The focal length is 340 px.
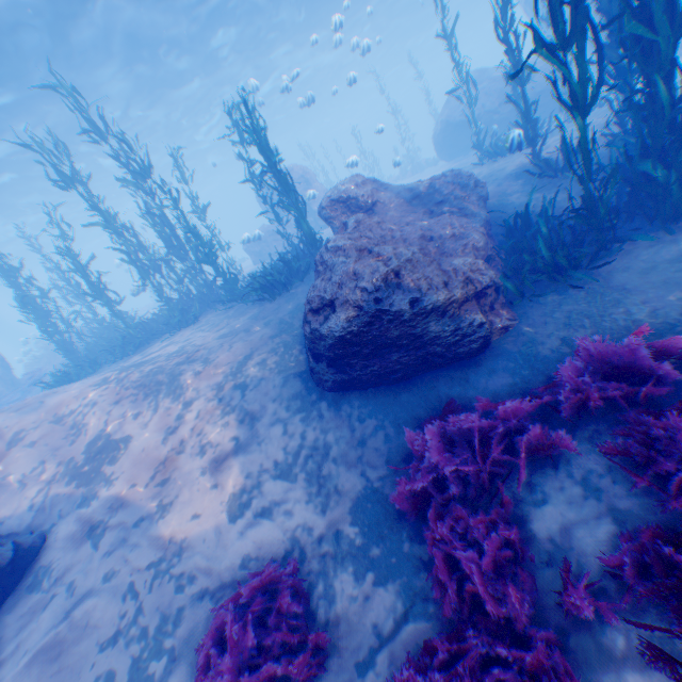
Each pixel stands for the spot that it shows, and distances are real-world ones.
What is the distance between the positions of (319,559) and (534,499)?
266 cm

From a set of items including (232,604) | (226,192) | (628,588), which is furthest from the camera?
(226,192)

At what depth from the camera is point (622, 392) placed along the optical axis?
3.44m

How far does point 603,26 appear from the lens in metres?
4.70

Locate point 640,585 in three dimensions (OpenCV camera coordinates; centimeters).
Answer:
(229, 187, 261)

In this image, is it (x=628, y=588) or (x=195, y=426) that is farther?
(x=195, y=426)

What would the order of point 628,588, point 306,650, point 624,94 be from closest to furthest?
point 628,588
point 306,650
point 624,94

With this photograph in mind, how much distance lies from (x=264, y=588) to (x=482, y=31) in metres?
77.5

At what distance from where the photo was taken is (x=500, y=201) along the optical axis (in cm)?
860

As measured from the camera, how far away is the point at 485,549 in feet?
10.6

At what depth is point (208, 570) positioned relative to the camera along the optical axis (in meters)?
4.49

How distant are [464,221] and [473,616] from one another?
6713 millimetres

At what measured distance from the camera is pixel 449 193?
26.4 ft

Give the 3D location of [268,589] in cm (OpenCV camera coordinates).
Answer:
(-90, 306, 420)

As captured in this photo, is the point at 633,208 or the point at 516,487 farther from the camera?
the point at 633,208

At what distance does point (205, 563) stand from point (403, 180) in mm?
30153

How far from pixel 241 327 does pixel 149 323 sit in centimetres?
775

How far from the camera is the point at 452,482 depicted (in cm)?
387

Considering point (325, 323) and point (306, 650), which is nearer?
point (306, 650)

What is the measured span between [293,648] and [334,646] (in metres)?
0.46

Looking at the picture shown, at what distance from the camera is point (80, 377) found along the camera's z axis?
12.7 meters

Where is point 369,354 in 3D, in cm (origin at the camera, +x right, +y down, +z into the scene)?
(46, 22, 554)

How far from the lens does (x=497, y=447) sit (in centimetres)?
398
